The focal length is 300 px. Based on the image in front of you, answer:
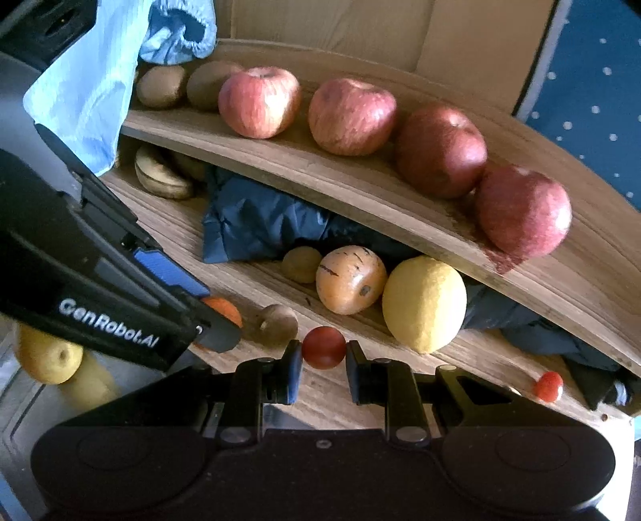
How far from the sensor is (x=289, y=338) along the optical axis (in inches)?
6.96

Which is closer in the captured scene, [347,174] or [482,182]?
[482,182]

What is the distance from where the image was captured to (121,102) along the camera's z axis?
208 millimetres

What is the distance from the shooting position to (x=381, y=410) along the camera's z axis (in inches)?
6.70

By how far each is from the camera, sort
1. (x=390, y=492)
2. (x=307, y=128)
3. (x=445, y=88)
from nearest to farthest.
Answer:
1. (x=390, y=492)
2. (x=445, y=88)
3. (x=307, y=128)

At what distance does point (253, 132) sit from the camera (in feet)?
0.655

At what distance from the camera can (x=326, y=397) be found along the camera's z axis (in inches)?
6.75

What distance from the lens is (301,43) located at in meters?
0.224

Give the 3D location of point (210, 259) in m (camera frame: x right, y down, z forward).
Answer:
(-0.087, -0.013, 0.217)

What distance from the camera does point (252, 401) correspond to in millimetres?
69

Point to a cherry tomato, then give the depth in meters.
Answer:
[323, 347], 0.141 meters

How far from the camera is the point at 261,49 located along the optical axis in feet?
0.733

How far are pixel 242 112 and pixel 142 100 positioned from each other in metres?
0.159

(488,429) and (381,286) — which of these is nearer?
(488,429)

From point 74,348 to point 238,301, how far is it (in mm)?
120

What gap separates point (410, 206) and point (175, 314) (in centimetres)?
15.8

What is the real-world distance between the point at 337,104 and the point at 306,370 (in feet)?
0.572

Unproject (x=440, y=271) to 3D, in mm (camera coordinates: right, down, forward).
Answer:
(70, -3, 172)
